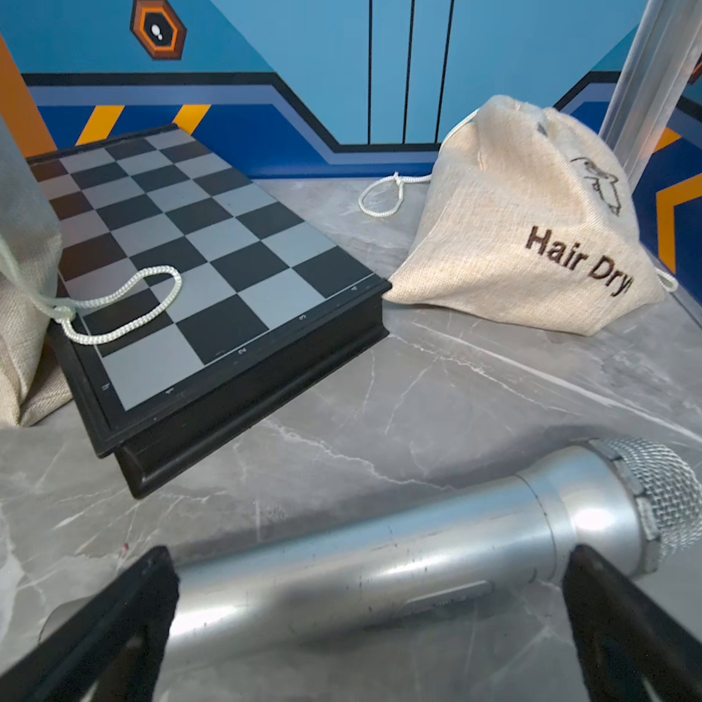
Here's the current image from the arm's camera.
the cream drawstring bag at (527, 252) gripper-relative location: Right by 8.5 cm, then up by 3.3 cm, then forward by 15.1 cm
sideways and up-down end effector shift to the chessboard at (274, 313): Left by 5.2 cm, then up by 0.7 cm
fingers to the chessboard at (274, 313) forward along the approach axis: 13.2 cm
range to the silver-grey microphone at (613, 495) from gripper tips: 9.7 cm
